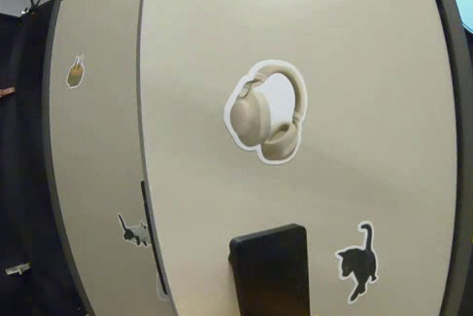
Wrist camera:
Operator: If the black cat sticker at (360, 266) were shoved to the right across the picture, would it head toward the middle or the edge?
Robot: The edge.
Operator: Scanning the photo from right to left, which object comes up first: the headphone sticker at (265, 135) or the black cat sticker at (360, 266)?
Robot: The black cat sticker.
